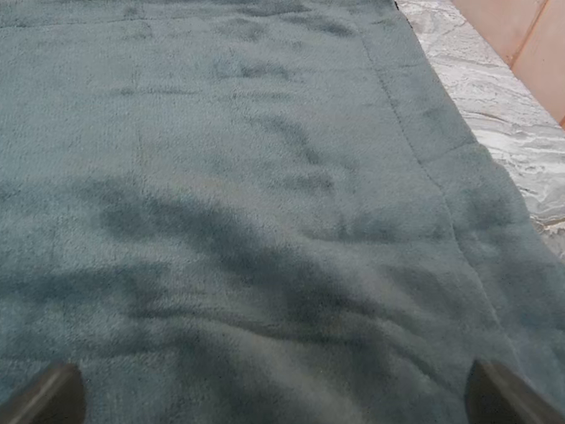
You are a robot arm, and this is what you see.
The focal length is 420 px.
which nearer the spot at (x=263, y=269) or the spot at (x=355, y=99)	the spot at (x=263, y=269)
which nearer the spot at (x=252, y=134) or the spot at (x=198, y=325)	the spot at (x=198, y=325)
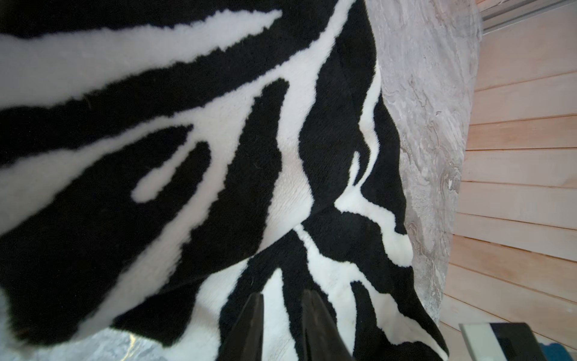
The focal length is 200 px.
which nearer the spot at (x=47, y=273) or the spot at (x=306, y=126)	the spot at (x=47, y=273)
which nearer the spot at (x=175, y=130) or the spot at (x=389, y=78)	the spot at (x=175, y=130)
